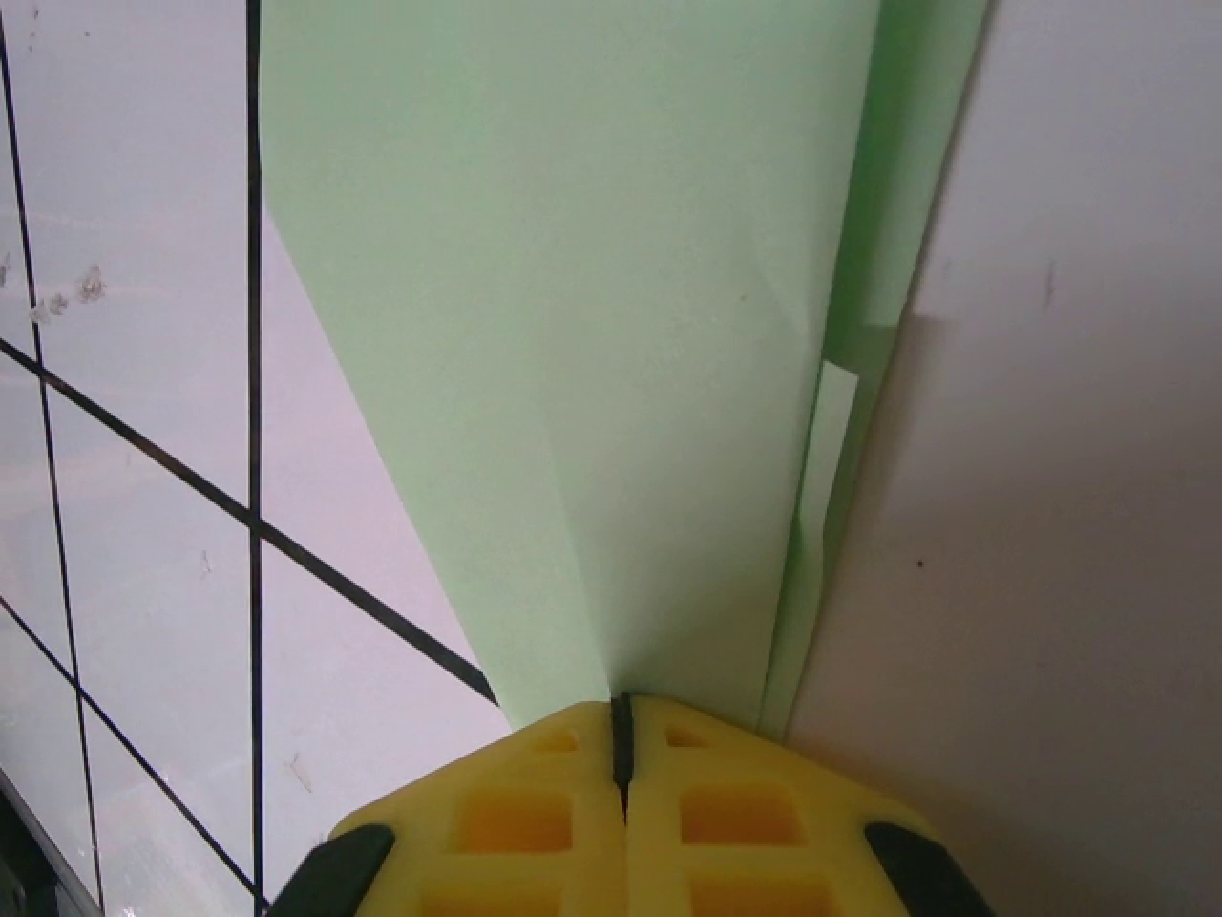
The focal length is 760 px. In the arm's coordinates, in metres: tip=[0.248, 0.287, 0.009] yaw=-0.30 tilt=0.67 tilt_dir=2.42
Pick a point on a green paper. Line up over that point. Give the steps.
Green paper: pixel (927, 37)
Where the gripper would land: (637, 736)
Offset right in the picture ≈ 0.031 m
Offset up in the picture ≈ 0.073 m
Picture right, in the arm's axes = (cos(yaw), sin(yaw)) = (cos(-0.30), sin(-0.30)) = (0.955, -0.296)
Picture up, in the arm's axes = (-sin(yaw), cos(yaw)) = (0.296, 0.955)
Move = offset right · picture right + offset up · picture up = 0.031 · (0.955, -0.296) + 0.073 · (0.296, 0.955) = (0.051, 0.061) m
New position = tip + move = (0.248, 0.287) + (0.051, 0.061) = (0.299, 0.348) m
Length of the move = √(0.051² + 0.061²) = 0.080 m
Lined up already (within 0.02 m)? 0.080 ≥ 0.02, so no
